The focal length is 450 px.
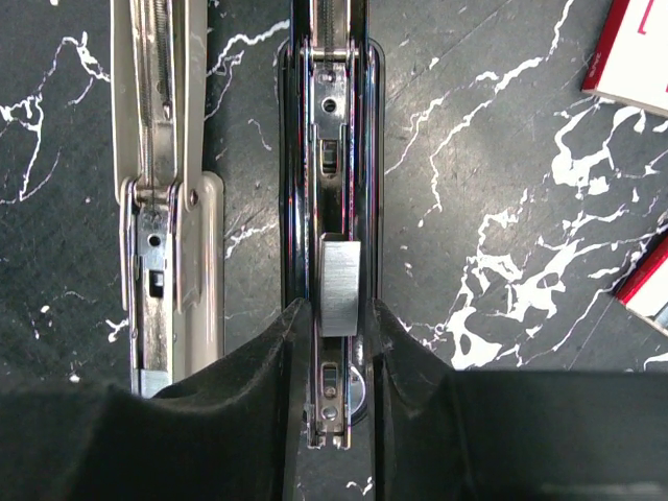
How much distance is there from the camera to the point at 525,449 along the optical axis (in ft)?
0.100

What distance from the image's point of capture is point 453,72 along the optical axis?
6.37 inches

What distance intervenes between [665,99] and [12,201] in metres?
0.246

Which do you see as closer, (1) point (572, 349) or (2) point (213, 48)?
(2) point (213, 48)

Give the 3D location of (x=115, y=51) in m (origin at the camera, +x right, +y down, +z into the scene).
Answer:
(-0.067, -0.061, 0.142)

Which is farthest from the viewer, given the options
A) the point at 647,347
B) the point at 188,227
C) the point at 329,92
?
the point at 647,347

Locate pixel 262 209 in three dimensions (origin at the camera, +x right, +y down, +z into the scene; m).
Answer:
(-0.028, -0.016, 0.179)

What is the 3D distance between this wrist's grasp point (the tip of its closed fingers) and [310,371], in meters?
0.027

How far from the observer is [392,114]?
0.167 meters

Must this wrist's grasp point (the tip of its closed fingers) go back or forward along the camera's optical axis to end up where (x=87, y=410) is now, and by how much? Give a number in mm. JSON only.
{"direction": "back", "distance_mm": 111}

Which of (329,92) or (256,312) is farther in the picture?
(256,312)

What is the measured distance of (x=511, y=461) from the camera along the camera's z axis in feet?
0.105

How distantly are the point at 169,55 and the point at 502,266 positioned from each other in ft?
0.464

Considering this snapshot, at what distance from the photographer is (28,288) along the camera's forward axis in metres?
0.194

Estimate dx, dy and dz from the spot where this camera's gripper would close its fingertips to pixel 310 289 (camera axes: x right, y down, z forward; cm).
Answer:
(-0.9, -0.6, 0.7)

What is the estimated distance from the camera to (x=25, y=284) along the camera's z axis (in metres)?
0.193

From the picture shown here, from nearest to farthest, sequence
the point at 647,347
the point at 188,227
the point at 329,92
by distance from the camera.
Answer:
the point at 329,92, the point at 188,227, the point at 647,347

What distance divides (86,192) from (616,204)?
0.680 feet

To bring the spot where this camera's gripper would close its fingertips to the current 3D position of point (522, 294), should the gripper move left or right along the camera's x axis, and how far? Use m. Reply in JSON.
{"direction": "right", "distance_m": 0.077}

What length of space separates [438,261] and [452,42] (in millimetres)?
81

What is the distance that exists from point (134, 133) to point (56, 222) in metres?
0.063

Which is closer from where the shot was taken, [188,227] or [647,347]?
[188,227]

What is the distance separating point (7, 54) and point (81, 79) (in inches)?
1.06

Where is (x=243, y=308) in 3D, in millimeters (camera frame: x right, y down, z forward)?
(-37, 24, 191)

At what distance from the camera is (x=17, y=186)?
183 millimetres

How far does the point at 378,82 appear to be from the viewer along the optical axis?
0.482 feet

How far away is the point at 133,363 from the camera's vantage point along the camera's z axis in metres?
0.169
